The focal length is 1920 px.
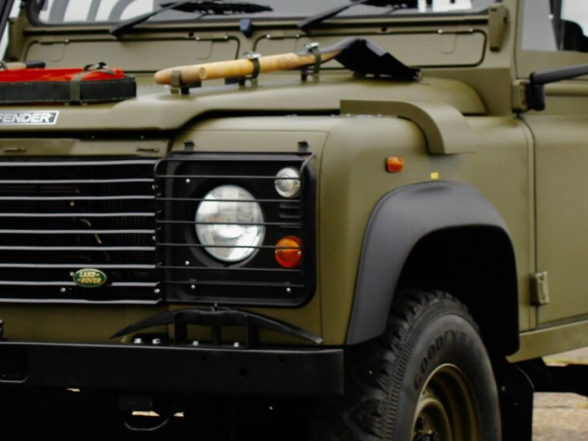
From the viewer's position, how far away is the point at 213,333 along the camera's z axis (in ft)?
17.5

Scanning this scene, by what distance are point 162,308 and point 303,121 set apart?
66cm

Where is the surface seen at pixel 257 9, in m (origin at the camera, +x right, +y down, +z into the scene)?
(-0.13, -0.76, 6.87)

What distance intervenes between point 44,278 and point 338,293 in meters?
0.89

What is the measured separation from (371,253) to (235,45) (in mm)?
1655

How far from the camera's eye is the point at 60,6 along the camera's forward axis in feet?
24.0

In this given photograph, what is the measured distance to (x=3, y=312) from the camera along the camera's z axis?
5.61 meters

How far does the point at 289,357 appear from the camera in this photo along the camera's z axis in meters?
5.20

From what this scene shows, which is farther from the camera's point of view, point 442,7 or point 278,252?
point 442,7

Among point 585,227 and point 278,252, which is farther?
point 585,227

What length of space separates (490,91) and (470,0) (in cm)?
37

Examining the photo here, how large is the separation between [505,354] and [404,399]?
95cm

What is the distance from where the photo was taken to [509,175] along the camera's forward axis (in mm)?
6344

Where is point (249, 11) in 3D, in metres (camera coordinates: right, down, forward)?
(-0.16, -0.75, 6.88)

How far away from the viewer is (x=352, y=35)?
6.72m

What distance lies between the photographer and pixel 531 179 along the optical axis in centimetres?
653

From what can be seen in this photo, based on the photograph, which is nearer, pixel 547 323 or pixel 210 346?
pixel 210 346

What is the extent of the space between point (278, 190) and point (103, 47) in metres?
2.05

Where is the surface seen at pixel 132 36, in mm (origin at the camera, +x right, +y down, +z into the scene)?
(-594, -676, 7032)

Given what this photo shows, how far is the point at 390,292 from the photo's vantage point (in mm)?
5416

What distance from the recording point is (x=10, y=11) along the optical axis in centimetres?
737
